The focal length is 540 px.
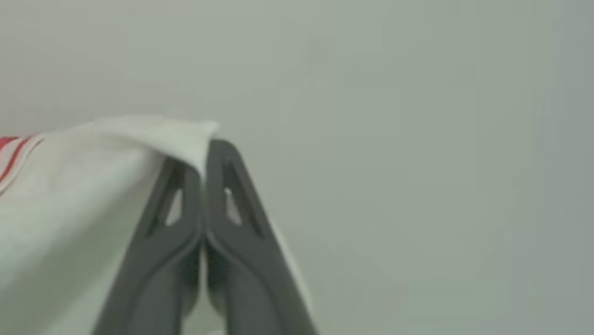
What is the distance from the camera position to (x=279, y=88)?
0.275m

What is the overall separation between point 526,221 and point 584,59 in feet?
0.305

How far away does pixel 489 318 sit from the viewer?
0.346 metres

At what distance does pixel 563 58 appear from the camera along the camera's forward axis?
0.284 m

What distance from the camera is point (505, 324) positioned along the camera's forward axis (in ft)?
1.145

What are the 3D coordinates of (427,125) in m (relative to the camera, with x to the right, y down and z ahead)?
(0.067, -0.023, 0.293)

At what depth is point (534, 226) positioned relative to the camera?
1.069ft

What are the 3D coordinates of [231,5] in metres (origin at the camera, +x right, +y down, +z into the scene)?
(-0.032, -0.080, 0.254)

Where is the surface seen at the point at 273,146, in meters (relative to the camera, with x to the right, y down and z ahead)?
(-0.013, -0.012, 0.288)

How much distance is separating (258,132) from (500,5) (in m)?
0.132

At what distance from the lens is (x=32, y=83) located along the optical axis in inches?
10.08

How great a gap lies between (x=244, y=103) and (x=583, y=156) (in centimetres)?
18.2

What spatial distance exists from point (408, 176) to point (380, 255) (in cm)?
5.0

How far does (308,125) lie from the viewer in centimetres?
28.6

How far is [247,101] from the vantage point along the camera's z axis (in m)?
0.275

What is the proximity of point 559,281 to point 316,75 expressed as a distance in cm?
19.2

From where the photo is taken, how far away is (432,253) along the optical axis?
12.86 inches
